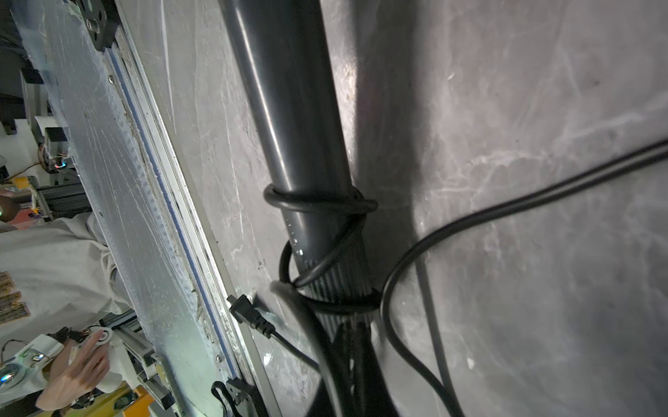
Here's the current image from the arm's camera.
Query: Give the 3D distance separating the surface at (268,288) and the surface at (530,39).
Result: 221 mm
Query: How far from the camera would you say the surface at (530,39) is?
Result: 75 mm
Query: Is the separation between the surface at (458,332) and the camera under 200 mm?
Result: yes
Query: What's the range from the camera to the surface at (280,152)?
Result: 79 mm
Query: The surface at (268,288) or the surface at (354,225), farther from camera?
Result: the surface at (268,288)
